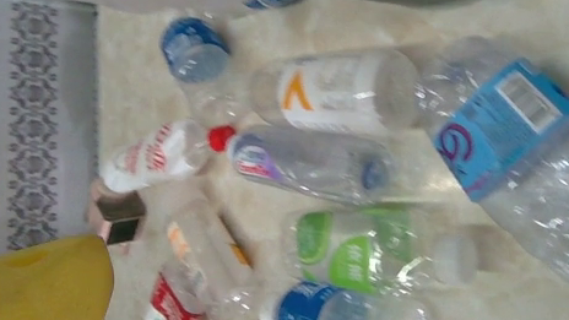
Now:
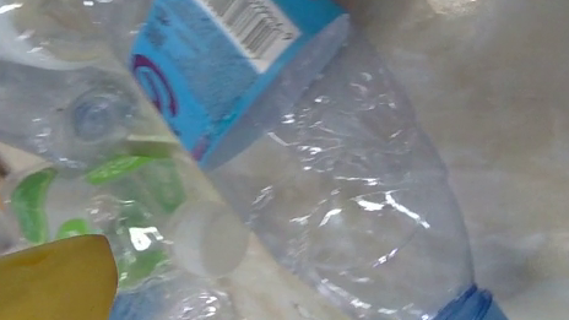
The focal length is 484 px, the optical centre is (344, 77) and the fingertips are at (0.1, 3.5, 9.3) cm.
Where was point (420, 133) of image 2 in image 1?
out of view
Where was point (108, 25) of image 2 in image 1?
[430, 108]
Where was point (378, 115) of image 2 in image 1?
out of view
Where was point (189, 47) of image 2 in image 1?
[492, 118]
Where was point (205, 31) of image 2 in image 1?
[504, 110]
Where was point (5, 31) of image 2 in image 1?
[366, 106]
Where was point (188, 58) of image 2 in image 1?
[490, 124]
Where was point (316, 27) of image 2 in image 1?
out of view
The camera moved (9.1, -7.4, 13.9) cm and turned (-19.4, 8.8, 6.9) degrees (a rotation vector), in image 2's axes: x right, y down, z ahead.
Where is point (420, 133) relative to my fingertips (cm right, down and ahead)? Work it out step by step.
In image 1: out of view, so can't triangulate
Depth by eye ≈ 17.0 cm
Right of the camera = (x − centre x) × depth ÷ focal length = (420 − 344) × 17.0 ÷ 484 = 2.7 cm
Down from the camera = (y − centre y) × depth ÷ focal length = (133 − 77) × 17.0 ÷ 484 = 2.0 cm
Offset = (right, down, depth) − fingertips = (2.7, 2.0, 17.0) − (0.1, 3.5, 9.3) = (2.6, -1.5, 7.7) cm
Between the fingers? no
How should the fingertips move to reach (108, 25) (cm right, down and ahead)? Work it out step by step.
In image 1: (430, 108)
Lens distortion: small
Without the rotation = (430, 108) rotated by (19.4, -8.8, -6.9) degrees = (349, -65)
Parallax in x = 349 − 108 = 241 px
Pixels from centre = 349 − 344 = 5 px
Depth = (focal length × move right − pixels from centre × move ahead) ÷ parallax = (484 × 9.1 − 5 × 13.9) ÷ 241 = (4404.4 − 69.5) ÷ 241 = 4334.9 ÷ 241 = 18.0 cm
Right of the camera = (x − centre x) × depth ÷ focal length = (108 − 344) × 18.0 ÷ 484 = -8.8 cm
Down from the camera = (y − centre y) × depth ÷ focal length = (25 − 77) × 18.0 ÷ 484 = -1.9 cm
Offset = (right, down, depth) − fingertips = (-8.8, -1.9, 18.0) − (0.1, 3.5, 9.3) = (-8.9, -5.4, 8.7) cm
Between the fingers? no
